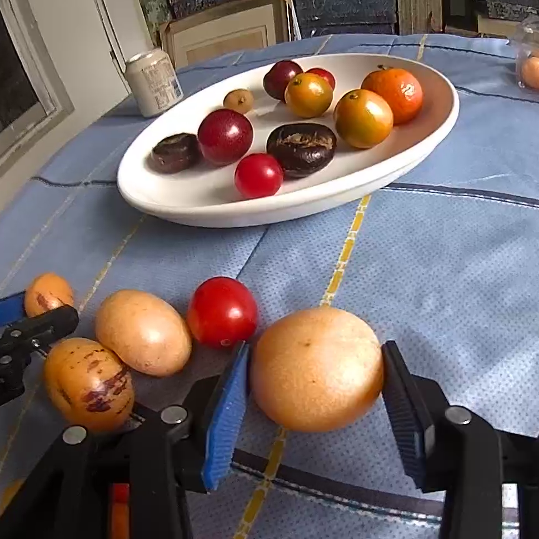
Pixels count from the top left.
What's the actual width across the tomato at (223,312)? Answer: 2.9 cm
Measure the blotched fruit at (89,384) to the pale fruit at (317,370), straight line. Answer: 9.0 cm
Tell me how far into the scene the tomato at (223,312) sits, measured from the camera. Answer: 13.1 cm
